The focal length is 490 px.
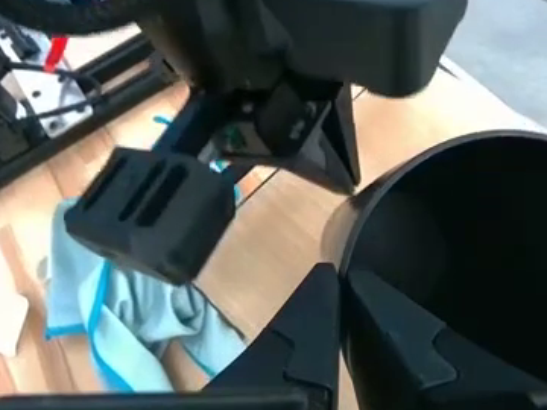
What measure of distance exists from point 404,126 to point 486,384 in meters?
0.250

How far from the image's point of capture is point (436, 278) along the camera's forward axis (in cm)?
16.6

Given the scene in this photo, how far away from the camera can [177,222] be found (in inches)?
5.57

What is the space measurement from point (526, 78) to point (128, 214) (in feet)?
5.342

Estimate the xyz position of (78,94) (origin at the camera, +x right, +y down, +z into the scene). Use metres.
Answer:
(-0.204, -0.115, 0.531)

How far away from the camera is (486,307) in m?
0.154

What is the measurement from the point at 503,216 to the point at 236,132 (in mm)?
92

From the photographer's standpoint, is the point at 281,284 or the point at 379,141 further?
the point at 379,141

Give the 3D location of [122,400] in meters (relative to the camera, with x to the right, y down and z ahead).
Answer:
(-0.011, 0.014, 0.035)

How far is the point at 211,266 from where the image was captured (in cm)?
27.4

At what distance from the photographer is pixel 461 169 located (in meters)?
0.148

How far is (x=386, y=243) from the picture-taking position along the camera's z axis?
162 millimetres

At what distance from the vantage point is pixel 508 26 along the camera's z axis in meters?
1.607

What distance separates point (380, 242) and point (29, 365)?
379 mm

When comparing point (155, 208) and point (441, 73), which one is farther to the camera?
point (441, 73)

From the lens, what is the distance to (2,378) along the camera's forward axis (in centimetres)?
42.7

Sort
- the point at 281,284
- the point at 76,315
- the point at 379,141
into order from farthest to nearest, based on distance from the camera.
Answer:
the point at 76,315
the point at 379,141
the point at 281,284

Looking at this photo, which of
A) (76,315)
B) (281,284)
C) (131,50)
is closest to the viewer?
(281,284)

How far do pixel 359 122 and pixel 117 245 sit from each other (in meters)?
0.197

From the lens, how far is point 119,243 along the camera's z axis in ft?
0.455

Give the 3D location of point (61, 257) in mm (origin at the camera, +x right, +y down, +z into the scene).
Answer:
(-181, 45, 437)

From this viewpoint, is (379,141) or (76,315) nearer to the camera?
(379,141)

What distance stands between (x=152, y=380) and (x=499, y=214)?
0.297 metres
